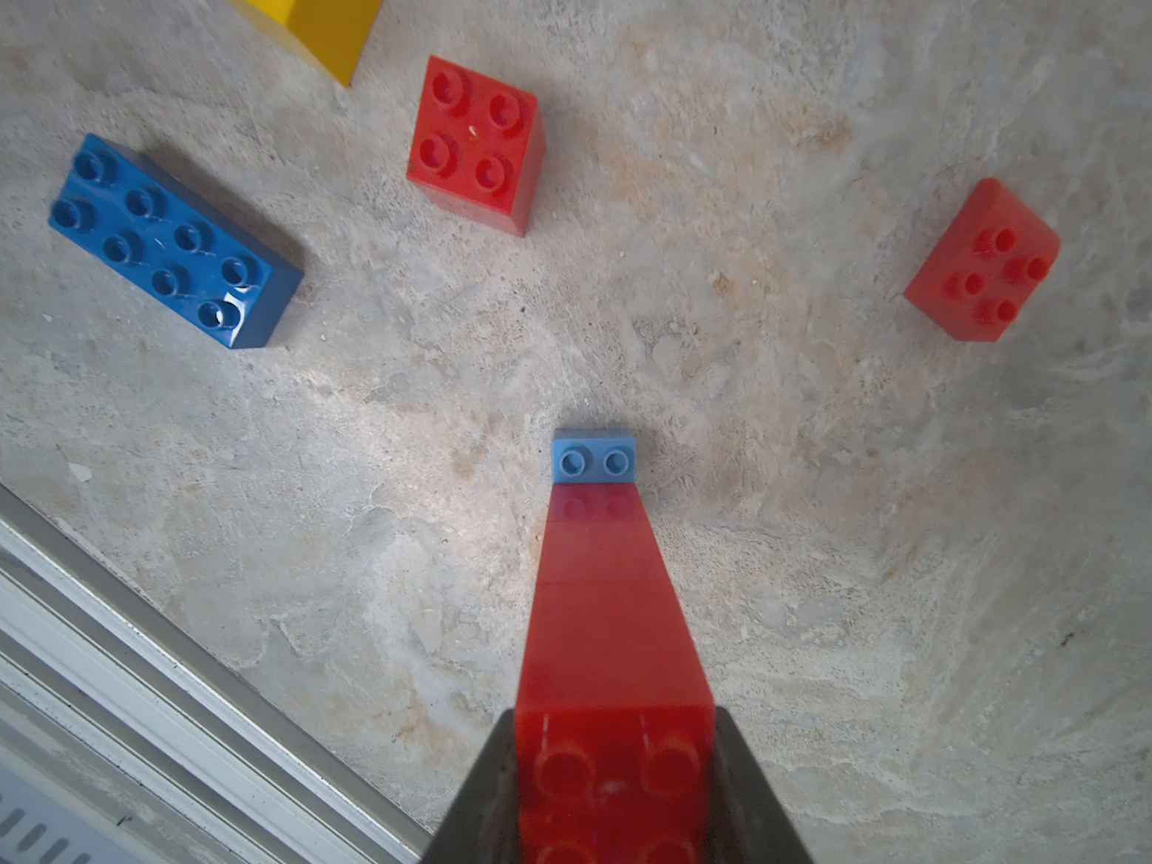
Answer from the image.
With the gripper opened to 0.06 meters, will the dark blue brick @ (157, 233) fit between the fingers? True or false?
=> true
Estimate how far from the lens the dark blue brick @ (157, 233) is.
=> 0.154 meters
